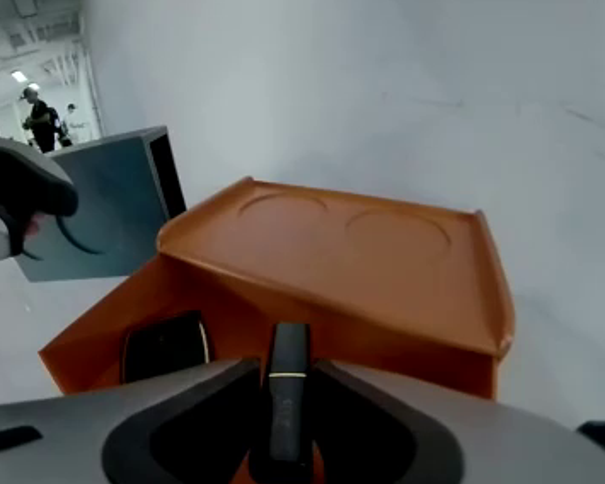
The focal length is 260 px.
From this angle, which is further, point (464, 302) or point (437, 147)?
point (437, 147)

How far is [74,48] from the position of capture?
255.1 cm

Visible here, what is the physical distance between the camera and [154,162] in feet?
0.678

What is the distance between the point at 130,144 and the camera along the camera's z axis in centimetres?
18.5

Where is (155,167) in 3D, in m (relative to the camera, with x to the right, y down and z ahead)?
(-0.134, -0.068, 0.209)

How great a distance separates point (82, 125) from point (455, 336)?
487.2 cm

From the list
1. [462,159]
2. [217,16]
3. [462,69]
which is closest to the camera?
[462,69]

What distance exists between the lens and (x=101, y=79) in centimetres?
156.8

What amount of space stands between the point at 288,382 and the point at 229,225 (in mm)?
143

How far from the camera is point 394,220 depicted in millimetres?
208

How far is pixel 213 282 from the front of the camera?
198 millimetres

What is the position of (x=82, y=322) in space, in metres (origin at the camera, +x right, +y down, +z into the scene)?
(-0.148, 0.056, 0.135)

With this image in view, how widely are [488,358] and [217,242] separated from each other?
18.8 cm

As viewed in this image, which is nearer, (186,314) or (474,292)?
(474,292)

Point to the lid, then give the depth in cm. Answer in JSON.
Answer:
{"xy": [334, 258], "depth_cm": 17.2}

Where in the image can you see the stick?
(283, 394)

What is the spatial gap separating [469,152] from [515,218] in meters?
0.073

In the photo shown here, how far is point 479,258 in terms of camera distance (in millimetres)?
156

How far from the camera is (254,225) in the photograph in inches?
8.30
